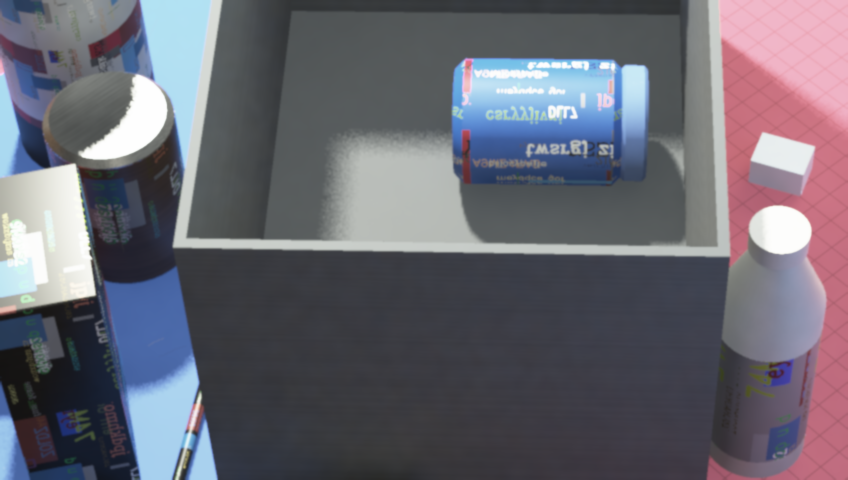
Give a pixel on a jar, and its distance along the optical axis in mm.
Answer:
[549,122], 1328 mm

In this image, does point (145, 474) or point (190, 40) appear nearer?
point (145, 474)

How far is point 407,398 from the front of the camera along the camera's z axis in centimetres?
116.5

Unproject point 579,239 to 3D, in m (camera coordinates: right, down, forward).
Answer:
(0.091, 0.000, 1.355)

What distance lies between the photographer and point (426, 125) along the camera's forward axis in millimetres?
1417

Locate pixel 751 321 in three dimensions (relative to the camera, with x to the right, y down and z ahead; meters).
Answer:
(0.164, 0.041, 1.153)

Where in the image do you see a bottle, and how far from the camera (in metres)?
[768, 348], 1.160 metres

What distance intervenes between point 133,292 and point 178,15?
228 mm

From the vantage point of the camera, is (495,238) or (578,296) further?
(495,238)

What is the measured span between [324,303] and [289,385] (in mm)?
72

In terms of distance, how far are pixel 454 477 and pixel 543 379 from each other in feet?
0.332

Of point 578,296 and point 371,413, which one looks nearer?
point 578,296

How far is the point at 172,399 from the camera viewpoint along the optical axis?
1.296m

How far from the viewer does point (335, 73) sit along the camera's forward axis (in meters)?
1.448

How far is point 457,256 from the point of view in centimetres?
107.5

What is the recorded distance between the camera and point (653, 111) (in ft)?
4.652

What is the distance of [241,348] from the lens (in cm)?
114.0

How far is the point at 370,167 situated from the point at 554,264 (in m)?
0.339

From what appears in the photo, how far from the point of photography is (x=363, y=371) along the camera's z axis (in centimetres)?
114.9
